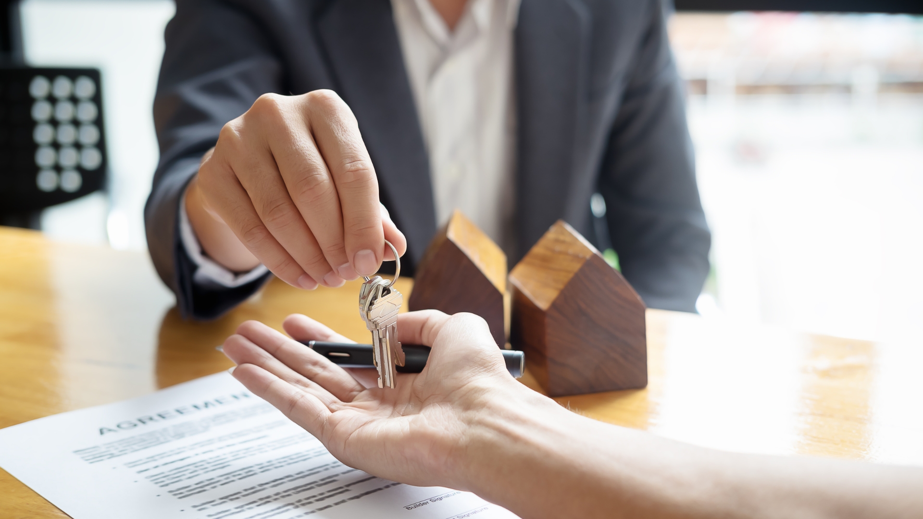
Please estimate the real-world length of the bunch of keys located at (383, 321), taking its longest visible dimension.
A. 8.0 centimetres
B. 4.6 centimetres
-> A
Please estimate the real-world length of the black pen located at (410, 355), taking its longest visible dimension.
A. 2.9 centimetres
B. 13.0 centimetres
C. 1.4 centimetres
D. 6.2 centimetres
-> B
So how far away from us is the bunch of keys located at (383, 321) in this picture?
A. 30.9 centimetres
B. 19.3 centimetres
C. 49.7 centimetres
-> C
